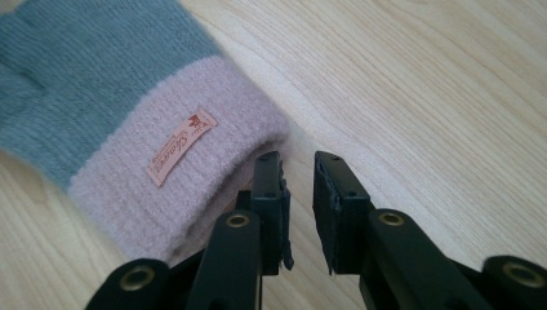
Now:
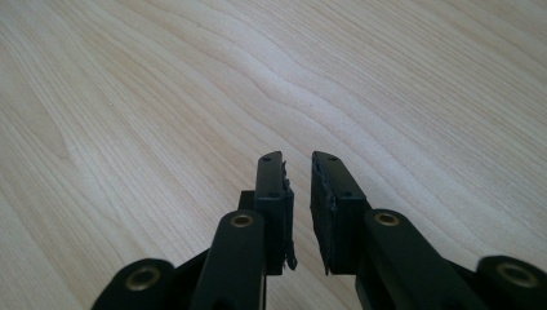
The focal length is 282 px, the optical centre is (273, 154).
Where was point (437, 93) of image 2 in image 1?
[476, 174]
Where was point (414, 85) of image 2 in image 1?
[452, 162]
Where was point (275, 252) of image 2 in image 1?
on the gripper
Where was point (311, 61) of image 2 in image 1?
[342, 119]
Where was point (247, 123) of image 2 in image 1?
hidden
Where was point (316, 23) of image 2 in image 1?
[350, 76]
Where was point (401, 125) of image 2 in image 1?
[435, 208]
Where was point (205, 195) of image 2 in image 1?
hidden
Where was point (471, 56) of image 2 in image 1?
[513, 136]
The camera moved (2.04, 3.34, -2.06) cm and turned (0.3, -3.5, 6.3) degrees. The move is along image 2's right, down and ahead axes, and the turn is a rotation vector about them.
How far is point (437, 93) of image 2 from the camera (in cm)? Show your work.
Same point in image 1: (476, 174)
Lens distortion: small
Corrected for the turn = (476, 174) rotated by (-0.3, 3.5, -6.3) degrees = (505, 152)
Parallax in x = 505 − 437 = 68 px
Pixels from centre = 505 − 273 = 232 px
Depth = (focal length × move right − pixels from centre × move ahead) / parallax = (282 × 2.04 − 232 × (-2.06)) / 68 = (575.28 − (-477.92)) / 68 = 1053.2 / 68 = 15.5 cm
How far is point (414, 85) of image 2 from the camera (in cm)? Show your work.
Same point in image 1: (452, 162)
Lens distortion: small
Corrected for the turn = (452, 162) rotated by (-0.3, 3.5, -6.3) degrees = (477, 142)
Parallax in x = 477 − 414 = 63 px
Pixels from centre = 477 − 273 = 204 px
Depth = (focal length × move right − pixels from centre × move ahead) / parallax = (282 × 2.04 − 204 × (-2.06)) / 63 = (575.28 − (-420.24)) / 63 = 995.52 / 63 = 15.8 cm
